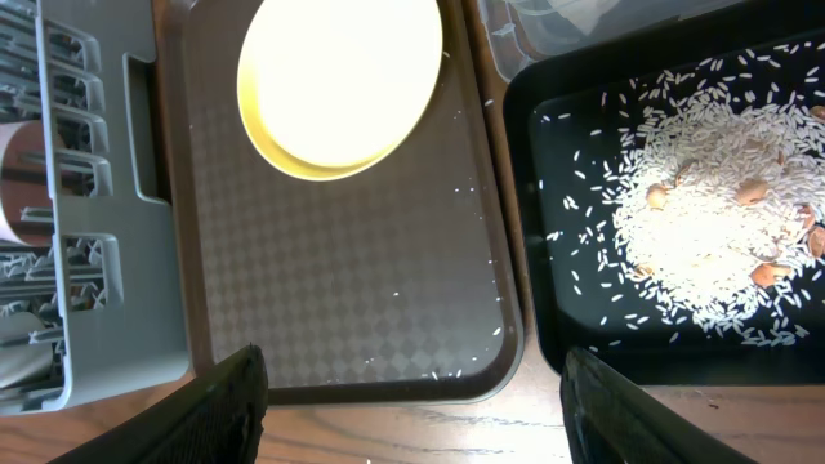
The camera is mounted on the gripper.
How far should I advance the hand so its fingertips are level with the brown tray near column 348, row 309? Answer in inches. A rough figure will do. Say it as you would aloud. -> eight inches
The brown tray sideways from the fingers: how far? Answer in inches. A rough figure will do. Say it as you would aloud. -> left: two inches
